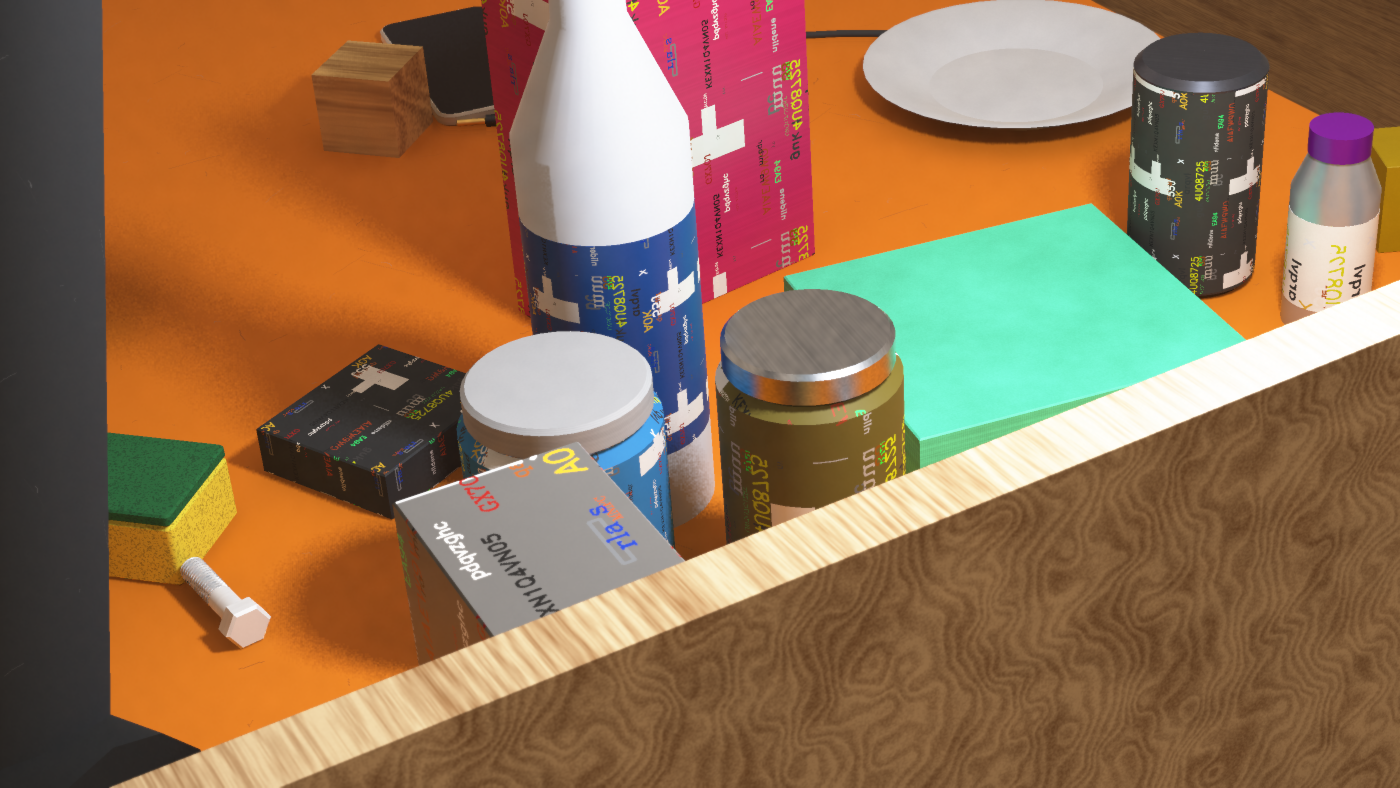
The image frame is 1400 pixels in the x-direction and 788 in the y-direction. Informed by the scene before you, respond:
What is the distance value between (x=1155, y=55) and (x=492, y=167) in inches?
16.18

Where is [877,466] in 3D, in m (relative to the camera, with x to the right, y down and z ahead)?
(0.071, 0.029, 0.929)

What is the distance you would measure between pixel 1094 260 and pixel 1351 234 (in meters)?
0.12

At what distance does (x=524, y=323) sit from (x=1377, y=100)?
1.97 meters

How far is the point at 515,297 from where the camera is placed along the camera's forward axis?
124.5cm

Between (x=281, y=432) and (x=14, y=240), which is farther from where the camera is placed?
(x=281, y=432)

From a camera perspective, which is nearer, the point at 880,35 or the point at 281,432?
the point at 281,432

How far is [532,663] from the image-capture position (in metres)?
0.51

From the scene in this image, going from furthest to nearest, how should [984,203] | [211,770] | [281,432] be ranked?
1. [984,203]
2. [281,432]
3. [211,770]

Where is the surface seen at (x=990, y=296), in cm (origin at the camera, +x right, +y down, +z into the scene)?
(14.3, -4.8, 115.0)

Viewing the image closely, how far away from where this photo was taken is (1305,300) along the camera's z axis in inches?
45.38

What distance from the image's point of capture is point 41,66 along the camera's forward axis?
0.65m

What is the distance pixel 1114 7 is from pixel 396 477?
7.618ft

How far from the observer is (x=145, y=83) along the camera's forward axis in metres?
1.51

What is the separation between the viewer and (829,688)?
0.55m

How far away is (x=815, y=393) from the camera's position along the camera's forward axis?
0.90m

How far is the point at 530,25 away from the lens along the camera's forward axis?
3.635 feet
